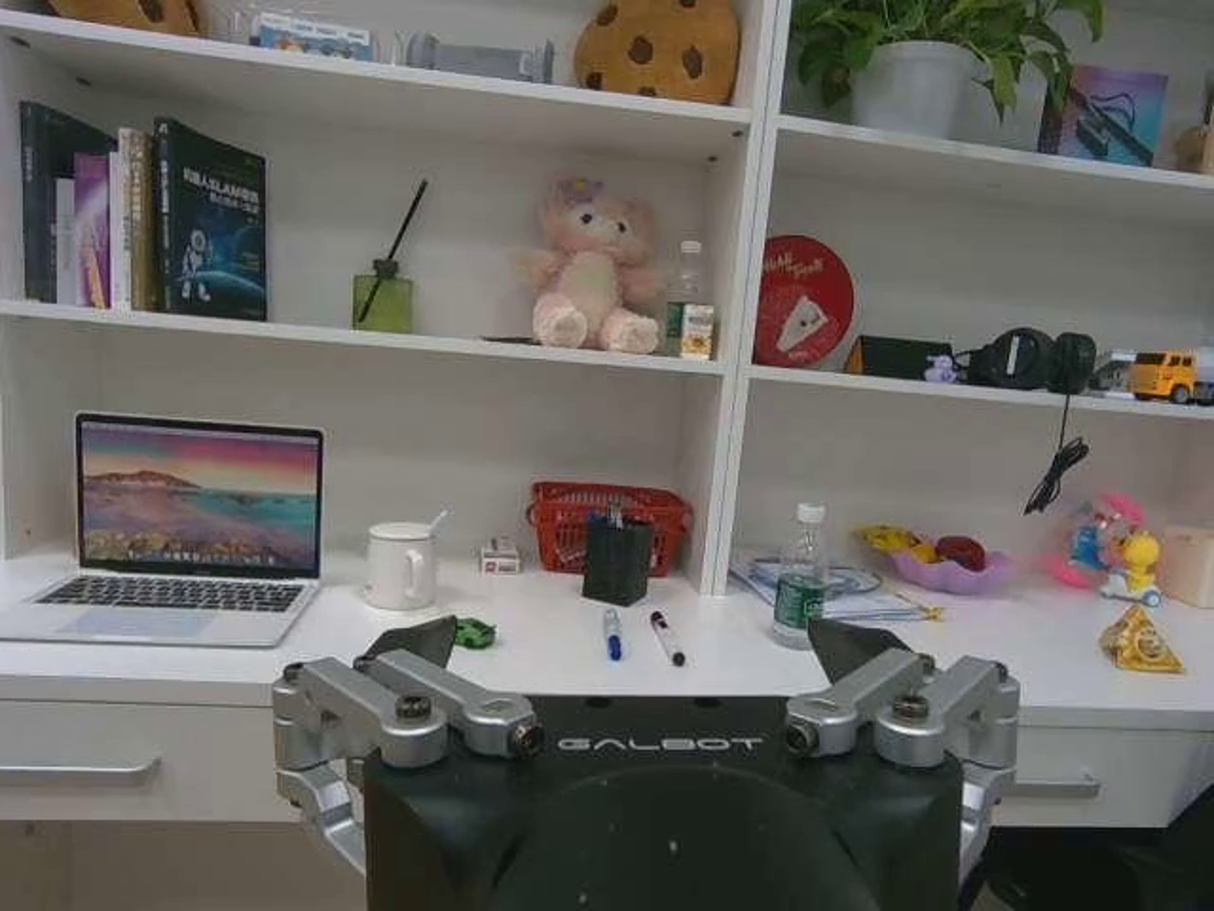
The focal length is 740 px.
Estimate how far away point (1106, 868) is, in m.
0.91
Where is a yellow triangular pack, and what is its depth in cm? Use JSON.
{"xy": [1140, 640], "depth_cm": 93.8}
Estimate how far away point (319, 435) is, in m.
0.91
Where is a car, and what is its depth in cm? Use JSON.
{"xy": [473, 632], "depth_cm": 80.6}
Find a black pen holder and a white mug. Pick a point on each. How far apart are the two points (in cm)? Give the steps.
Black pen holder: pixel (617, 560), depth ~ 98.6 cm
White mug: pixel (397, 564), depth ~ 89.0 cm
Gap in the image plane ~ 26.7 cm
Depth gap = 98.6 - 89.0 = 9.6 cm
Total distance = sqrt(gap in the image plane**2 + depth gap**2) = sqrt(26.7**2 + 9.6**2) = 28.4 cm
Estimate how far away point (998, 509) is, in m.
1.36
